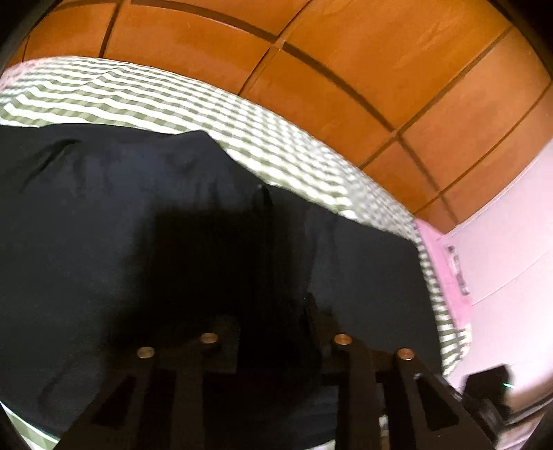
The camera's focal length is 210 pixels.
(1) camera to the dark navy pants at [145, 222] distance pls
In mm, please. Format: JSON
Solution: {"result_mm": 126}
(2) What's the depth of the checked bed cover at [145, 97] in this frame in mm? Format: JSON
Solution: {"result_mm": 199}
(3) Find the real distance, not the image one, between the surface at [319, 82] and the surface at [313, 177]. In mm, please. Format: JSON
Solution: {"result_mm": 236}
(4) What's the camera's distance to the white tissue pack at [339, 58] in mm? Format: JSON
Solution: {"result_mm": null}
